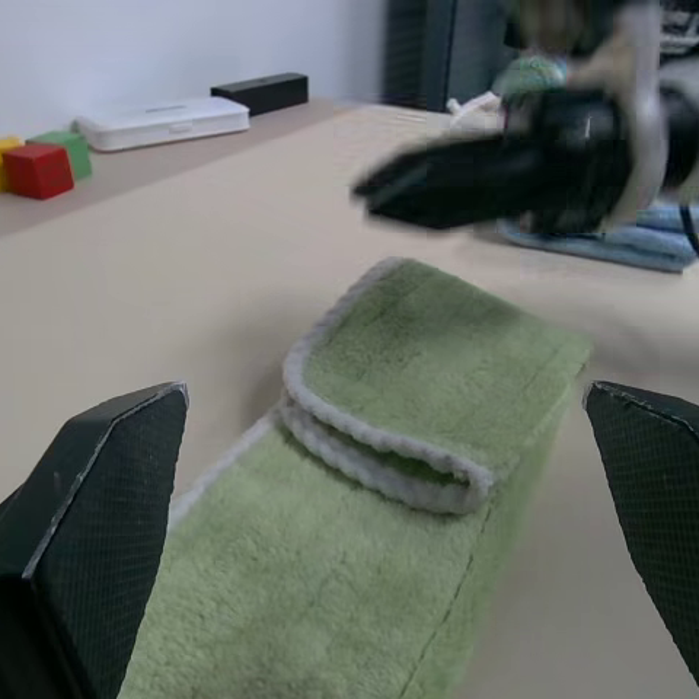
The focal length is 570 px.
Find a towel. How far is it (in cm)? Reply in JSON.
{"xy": [315, 581], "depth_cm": 18.9}
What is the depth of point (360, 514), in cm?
21.1
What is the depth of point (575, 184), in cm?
23.6
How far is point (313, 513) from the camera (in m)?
0.212
